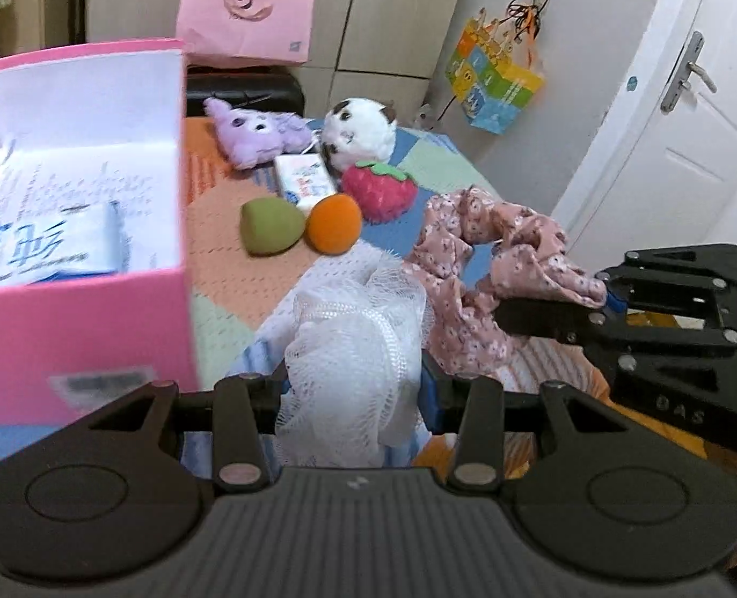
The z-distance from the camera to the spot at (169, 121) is 31.3 cm.
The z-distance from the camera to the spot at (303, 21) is 73.8 cm.
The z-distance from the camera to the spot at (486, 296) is 18.2 cm.
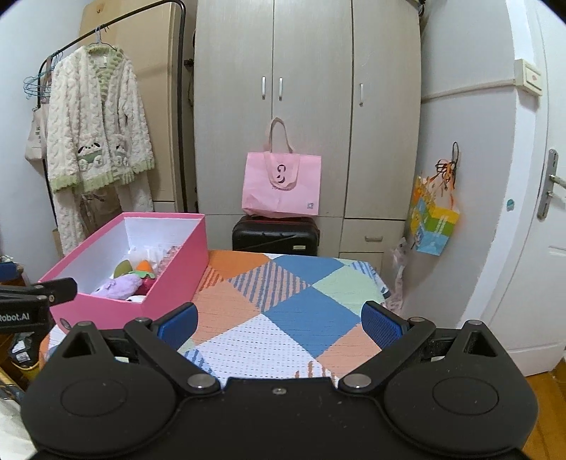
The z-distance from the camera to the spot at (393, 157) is 108.5 cm.
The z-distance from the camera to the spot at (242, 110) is 100.6 cm.
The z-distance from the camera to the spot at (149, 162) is 108.3 cm.
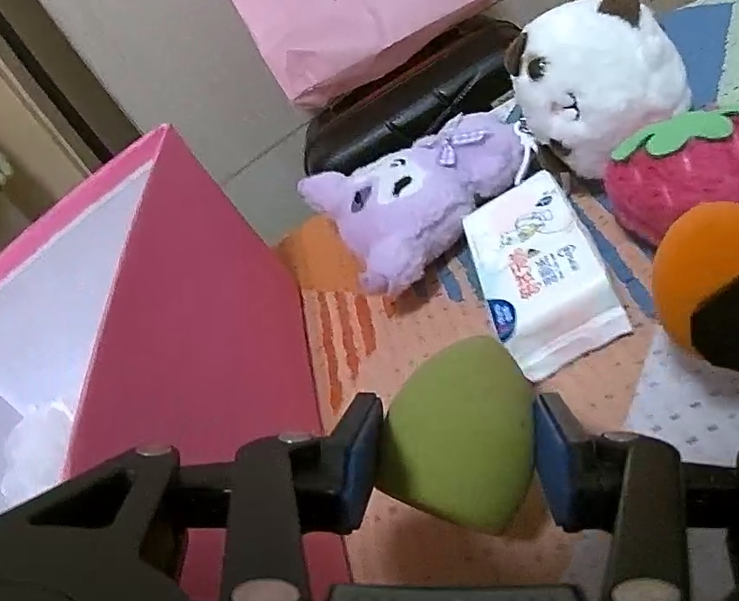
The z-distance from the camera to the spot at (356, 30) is 77.6 cm.
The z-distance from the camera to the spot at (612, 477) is 10.1 cm.
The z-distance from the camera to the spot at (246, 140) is 97.2 cm.
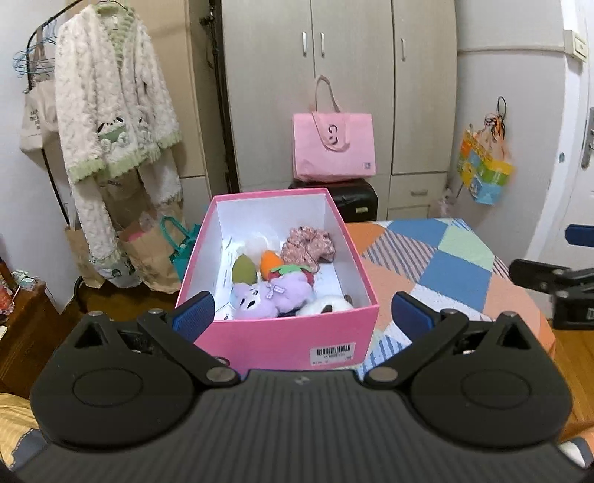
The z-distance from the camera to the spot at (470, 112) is 100.2 cm.
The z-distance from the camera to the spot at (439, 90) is 102.8 cm.
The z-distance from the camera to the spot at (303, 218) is 50.1 cm.
